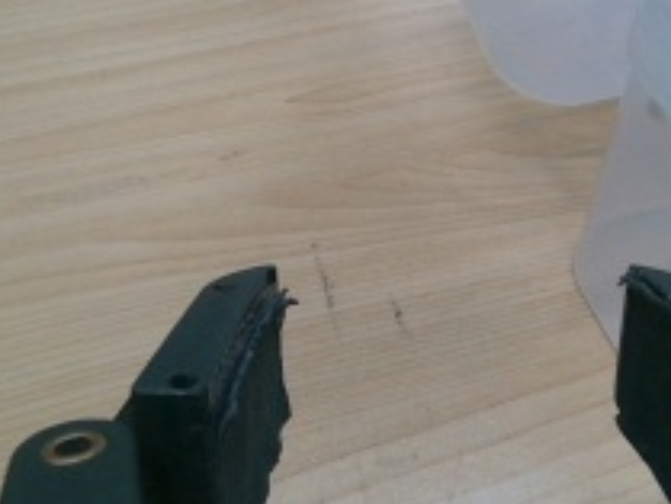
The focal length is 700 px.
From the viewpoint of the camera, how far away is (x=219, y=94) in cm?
30.7

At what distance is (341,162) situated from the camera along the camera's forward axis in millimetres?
278

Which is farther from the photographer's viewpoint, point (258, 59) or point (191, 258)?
point (258, 59)

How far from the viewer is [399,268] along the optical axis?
0.802ft

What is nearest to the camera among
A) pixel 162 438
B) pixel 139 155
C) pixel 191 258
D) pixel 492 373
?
pixel 162 438

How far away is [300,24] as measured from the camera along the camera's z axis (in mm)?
337

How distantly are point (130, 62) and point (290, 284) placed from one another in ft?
0.48

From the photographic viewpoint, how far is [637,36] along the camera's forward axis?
17.0cm

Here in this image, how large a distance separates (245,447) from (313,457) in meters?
0.13

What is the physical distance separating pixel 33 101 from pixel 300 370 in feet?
0.59

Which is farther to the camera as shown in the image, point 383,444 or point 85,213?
point 85,213

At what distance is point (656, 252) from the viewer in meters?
0.19

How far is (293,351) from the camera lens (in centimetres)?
22.5

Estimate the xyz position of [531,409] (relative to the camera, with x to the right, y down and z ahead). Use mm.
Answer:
(60, 48, 208)

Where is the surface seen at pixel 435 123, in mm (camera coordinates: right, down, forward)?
(42, -53, 290)

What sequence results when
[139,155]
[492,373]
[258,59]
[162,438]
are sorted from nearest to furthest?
[162,438] < [492,373] < [139,155] < [258,59]

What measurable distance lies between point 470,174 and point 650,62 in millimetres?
109

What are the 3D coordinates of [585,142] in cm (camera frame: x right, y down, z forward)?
(10.3, -4.5, 28.0)

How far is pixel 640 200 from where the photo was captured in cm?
19.0

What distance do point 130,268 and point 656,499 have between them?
185mm

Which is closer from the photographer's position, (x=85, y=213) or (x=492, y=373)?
(x=492, y=373)

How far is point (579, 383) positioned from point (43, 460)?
0.18 metres

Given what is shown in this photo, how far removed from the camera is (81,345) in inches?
9.09
